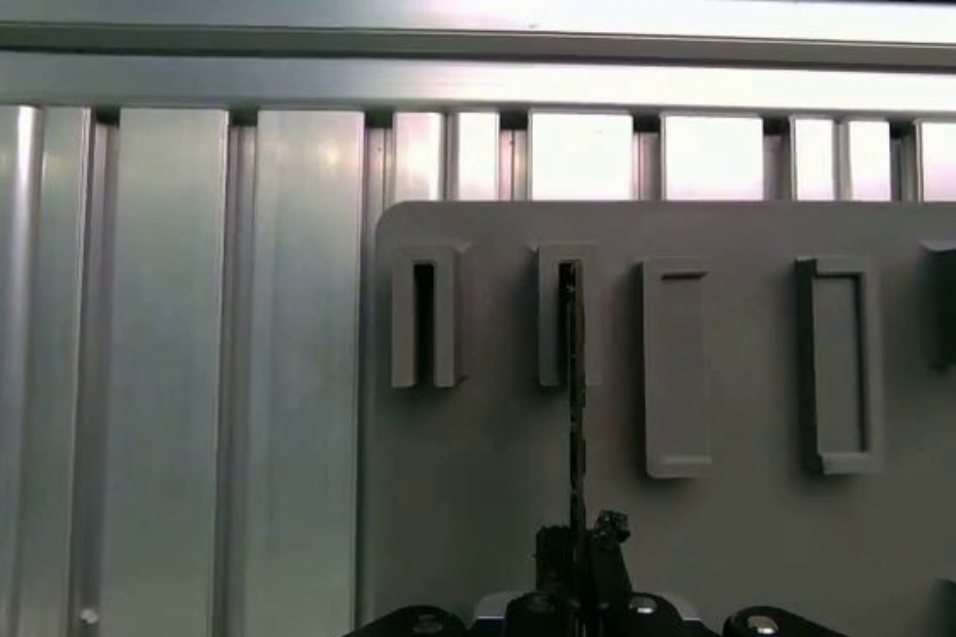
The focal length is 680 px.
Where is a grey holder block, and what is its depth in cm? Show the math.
Pixel: (839, 320)
Edges: (837, 259), (844, 474)
Apparent size = sqrt((844 - 837)^2 + (474 - 259)^2) = 215 px
Physical size: about 5.7 cm
Depth = focal length * physical size / apparent size = 680 * 5.7 / 215 = 18.0 cm
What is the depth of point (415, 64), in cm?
19.9
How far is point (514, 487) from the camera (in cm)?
18.7
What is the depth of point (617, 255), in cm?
19.1
